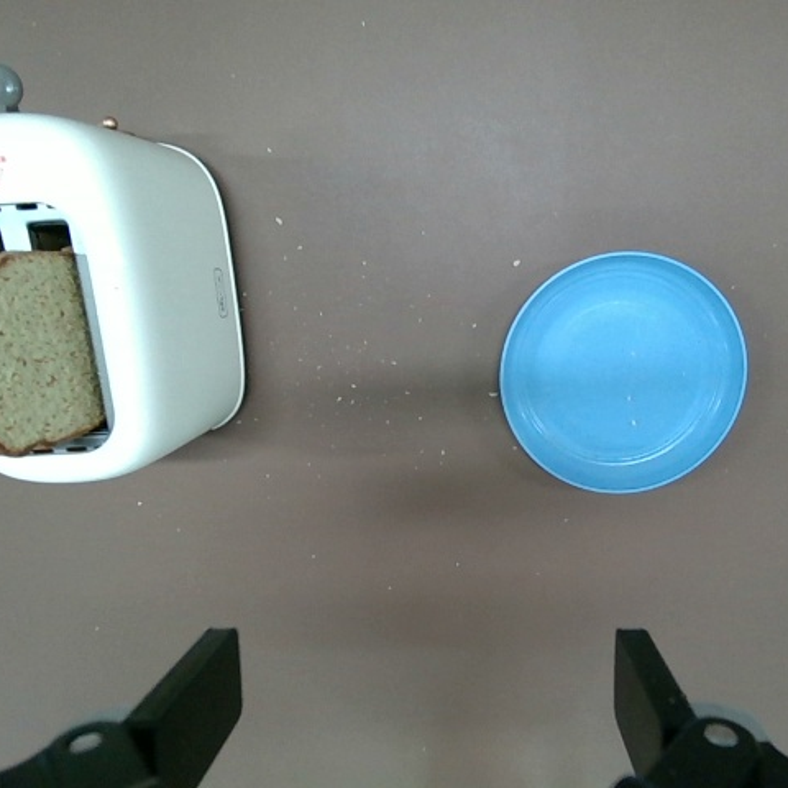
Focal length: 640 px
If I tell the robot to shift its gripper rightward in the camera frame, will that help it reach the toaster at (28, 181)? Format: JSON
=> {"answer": "no"}
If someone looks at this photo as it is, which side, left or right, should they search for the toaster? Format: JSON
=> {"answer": "left"}
